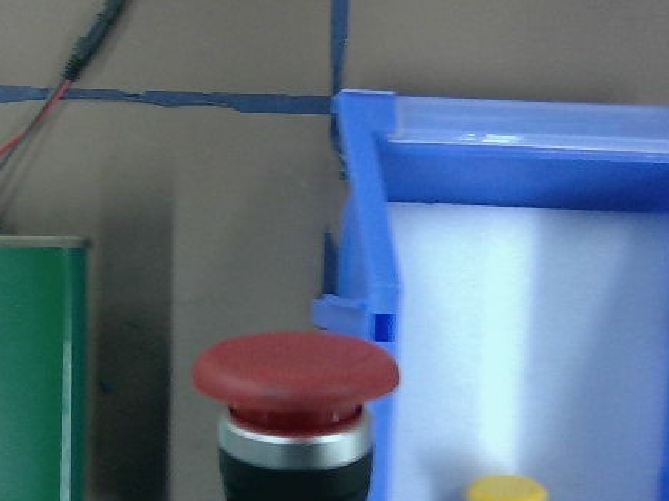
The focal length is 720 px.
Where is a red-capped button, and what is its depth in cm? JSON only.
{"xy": [284, 383], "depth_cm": 13.3}
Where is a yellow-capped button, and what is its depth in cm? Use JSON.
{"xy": [503, 495], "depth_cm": 35.6}
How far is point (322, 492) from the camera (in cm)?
13.4
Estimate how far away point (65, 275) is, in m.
0.325
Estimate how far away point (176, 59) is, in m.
0.391
